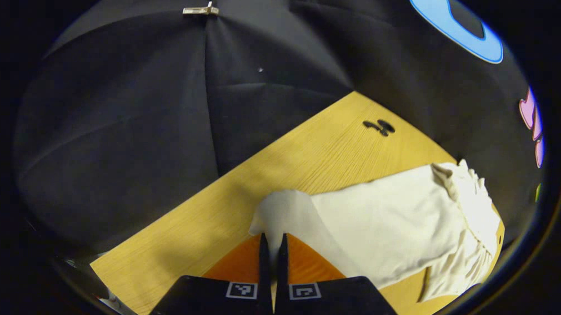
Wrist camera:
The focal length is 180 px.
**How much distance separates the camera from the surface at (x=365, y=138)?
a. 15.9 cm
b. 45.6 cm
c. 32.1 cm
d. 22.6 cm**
c

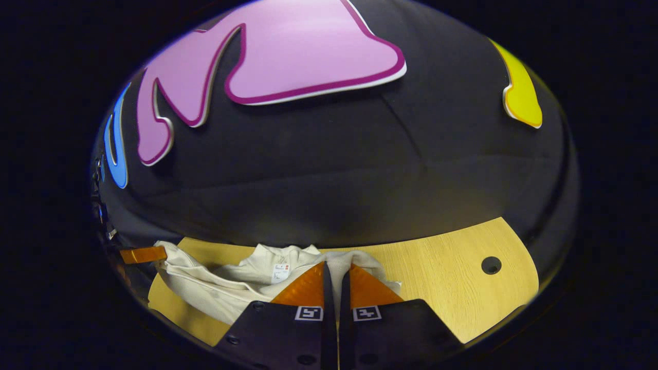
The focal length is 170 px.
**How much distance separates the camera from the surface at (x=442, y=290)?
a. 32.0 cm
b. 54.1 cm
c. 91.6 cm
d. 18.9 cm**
d

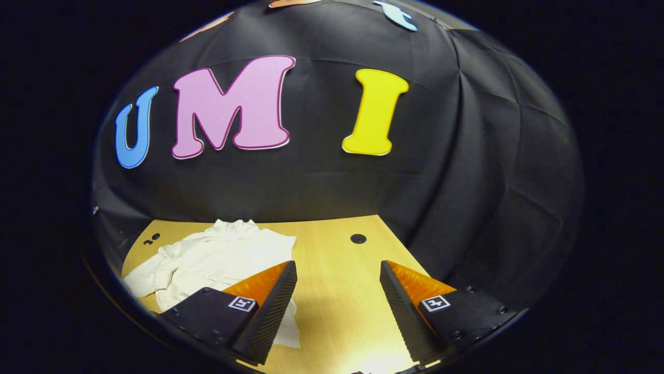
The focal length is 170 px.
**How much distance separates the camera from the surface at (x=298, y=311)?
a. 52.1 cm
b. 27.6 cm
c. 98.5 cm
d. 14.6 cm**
b

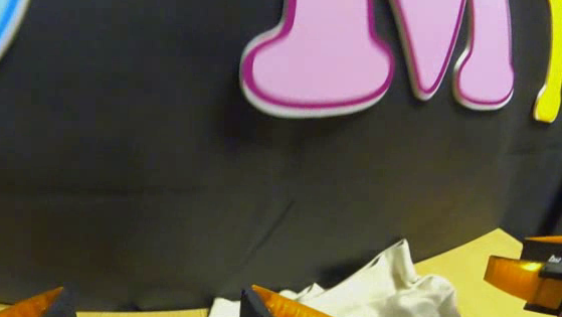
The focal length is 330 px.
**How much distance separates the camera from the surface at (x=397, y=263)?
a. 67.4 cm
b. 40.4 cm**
b

